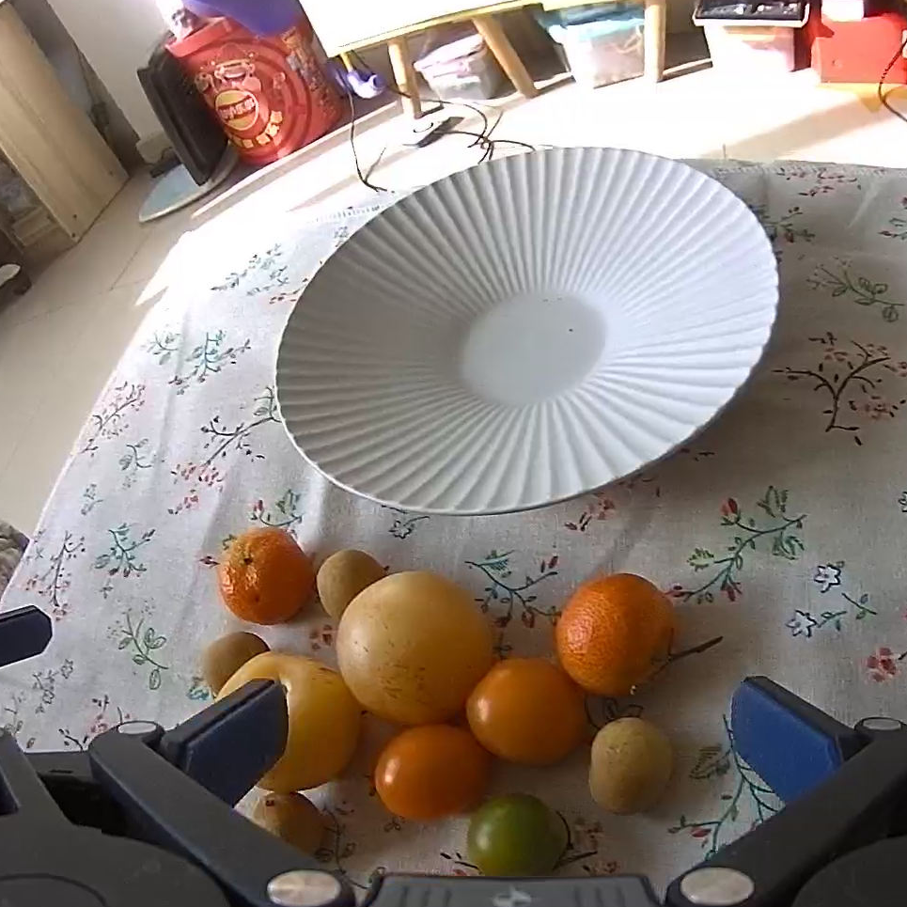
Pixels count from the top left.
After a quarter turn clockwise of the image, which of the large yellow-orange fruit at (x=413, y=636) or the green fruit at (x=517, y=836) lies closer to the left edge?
The green fruit.
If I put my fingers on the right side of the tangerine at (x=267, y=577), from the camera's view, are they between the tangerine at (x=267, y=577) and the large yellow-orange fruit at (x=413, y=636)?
Yes.
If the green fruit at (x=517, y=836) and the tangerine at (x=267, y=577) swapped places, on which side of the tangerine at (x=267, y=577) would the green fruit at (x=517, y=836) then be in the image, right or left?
Left.
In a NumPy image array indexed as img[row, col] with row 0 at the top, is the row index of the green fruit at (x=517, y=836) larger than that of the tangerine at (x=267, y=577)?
Yes.
